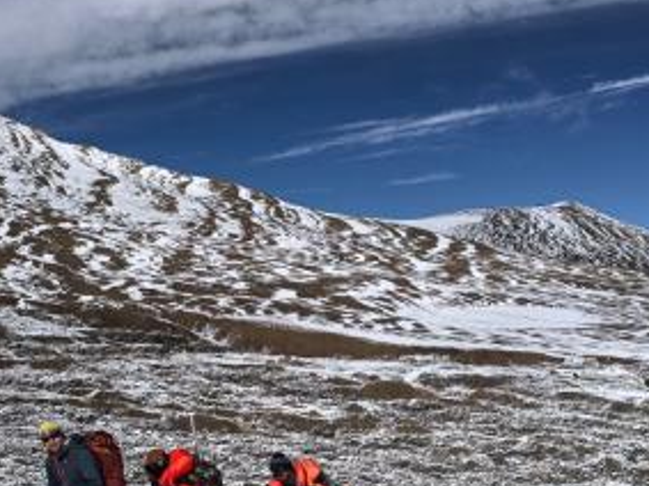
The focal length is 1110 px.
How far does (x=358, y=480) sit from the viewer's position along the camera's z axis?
130 ft

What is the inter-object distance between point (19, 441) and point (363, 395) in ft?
81.5

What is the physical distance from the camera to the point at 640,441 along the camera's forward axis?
51.4 m

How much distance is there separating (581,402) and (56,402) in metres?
29.3

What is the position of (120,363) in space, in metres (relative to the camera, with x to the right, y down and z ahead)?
(-12.97, 7.66, 69.58)

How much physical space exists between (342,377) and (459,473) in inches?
1113

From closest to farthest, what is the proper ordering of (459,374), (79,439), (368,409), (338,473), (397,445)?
(79,439) < (338,473) < (397,445) < (368,409) < (459,374)

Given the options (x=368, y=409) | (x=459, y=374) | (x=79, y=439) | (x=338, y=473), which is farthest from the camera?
(x=459, y=374)

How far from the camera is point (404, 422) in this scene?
55.2 metres

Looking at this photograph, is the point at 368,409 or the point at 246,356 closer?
the point at 368,409

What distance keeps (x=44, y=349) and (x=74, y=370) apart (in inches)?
335

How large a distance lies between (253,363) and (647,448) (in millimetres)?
30484

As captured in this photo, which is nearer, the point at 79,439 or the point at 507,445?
the point at 79,439

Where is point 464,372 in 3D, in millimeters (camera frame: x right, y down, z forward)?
(9137, 8567, 74232)

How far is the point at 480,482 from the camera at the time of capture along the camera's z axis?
132 feet

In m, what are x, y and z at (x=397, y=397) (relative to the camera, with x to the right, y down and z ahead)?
(4.17, 8.90, 64.19)

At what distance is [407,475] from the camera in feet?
134

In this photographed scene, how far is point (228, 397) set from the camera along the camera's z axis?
59961 mm

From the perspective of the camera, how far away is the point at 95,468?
15079 millimetres

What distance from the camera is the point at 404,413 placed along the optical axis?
58208 mm

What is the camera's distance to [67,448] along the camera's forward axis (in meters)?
15.3

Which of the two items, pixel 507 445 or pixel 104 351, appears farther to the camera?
pixel 104 351

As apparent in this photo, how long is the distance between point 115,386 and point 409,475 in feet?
81.4
